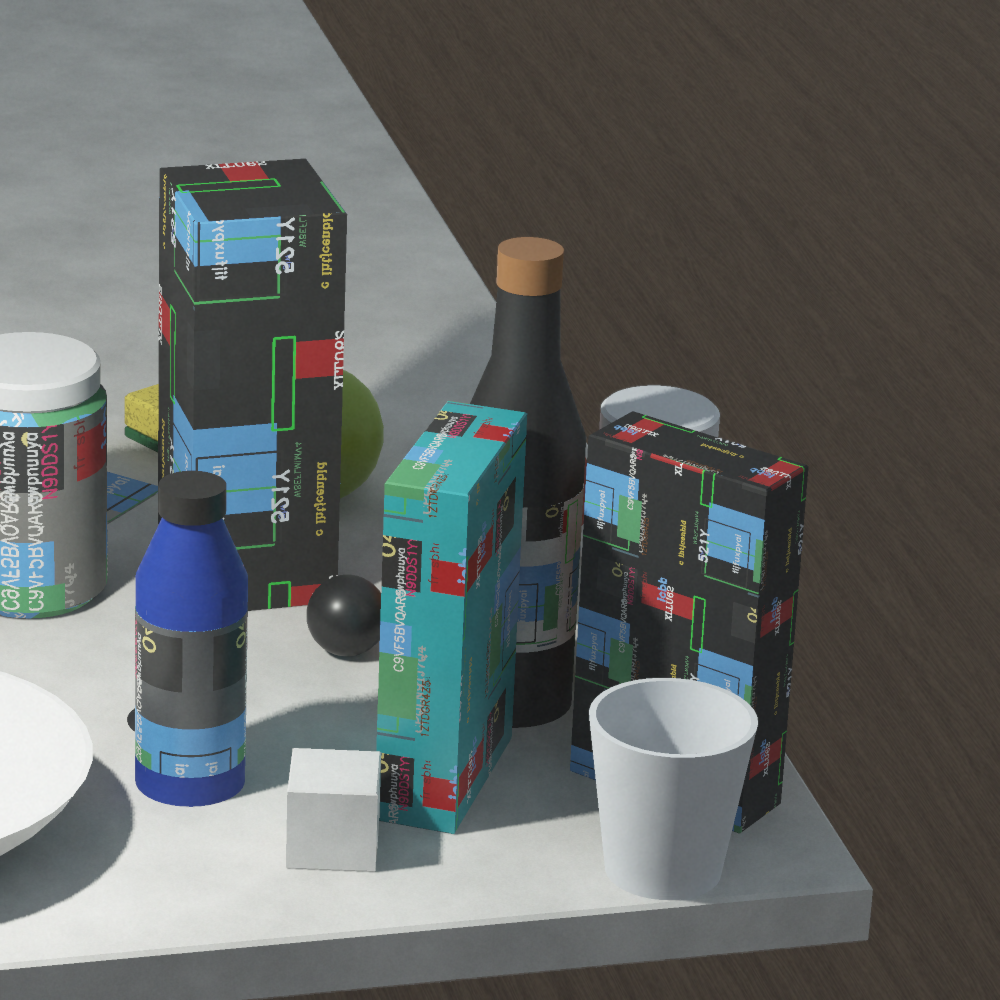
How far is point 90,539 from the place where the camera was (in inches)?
74.77

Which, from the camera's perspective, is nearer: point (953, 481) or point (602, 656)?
point (602, 656)

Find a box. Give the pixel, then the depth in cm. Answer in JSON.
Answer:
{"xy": [449, 614], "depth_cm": 168.2}

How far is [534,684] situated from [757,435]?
2.21 m

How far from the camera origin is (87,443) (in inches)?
73.84

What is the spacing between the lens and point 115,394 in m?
2.16

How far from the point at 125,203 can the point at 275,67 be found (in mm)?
292

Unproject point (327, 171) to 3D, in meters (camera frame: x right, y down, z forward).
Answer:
(-0.112, -0.214, 2.506)

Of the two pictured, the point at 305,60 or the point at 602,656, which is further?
the point at 305,60

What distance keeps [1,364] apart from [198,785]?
260 mm

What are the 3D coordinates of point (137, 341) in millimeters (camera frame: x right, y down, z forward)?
(-210, -92, 2232)

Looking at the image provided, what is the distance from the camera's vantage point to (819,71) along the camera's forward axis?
5108 millimetres

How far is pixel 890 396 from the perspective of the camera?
4116 millimetres

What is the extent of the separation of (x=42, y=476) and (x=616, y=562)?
0.31 meters

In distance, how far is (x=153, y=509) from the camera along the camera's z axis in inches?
79.74

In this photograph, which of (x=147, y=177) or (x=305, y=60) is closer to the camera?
(x=147, y=177)

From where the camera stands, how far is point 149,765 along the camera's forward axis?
173.9 centimetres

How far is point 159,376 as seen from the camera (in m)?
1.94
